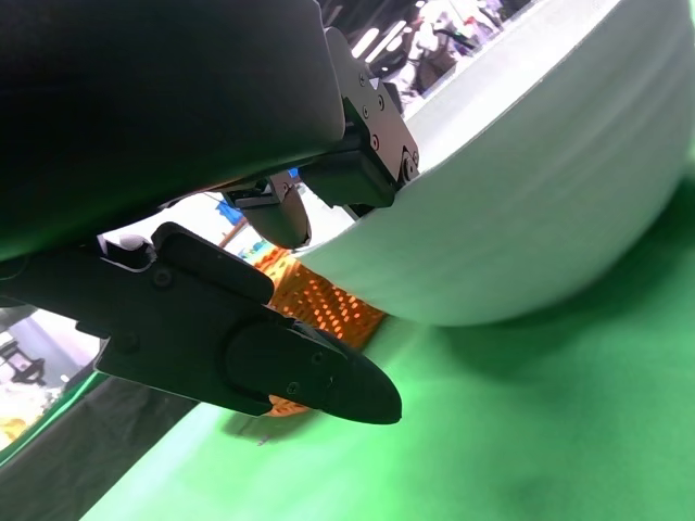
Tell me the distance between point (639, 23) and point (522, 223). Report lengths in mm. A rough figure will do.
63 millimeters
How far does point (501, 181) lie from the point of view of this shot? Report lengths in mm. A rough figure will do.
124 millimeters
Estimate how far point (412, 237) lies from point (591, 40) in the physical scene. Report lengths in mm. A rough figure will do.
75 millimeters
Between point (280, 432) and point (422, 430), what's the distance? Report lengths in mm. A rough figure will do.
131 millimeters
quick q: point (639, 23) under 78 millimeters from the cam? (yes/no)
no
